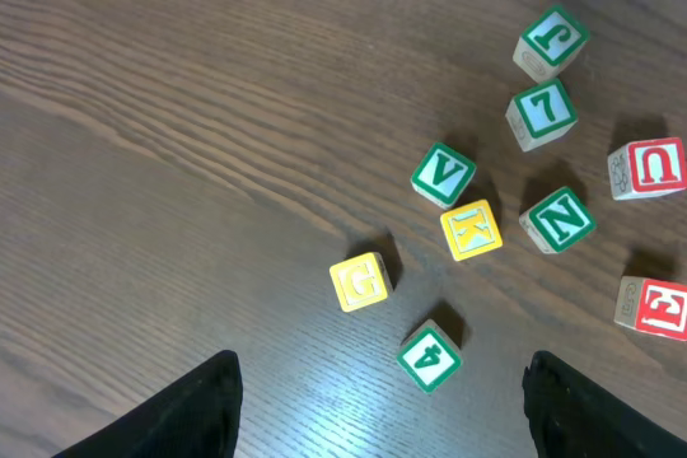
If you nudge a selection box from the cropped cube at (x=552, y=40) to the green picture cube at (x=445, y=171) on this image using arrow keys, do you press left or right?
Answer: left
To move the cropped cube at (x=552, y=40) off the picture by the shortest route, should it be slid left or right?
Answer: right
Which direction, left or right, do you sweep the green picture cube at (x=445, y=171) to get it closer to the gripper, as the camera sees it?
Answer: left
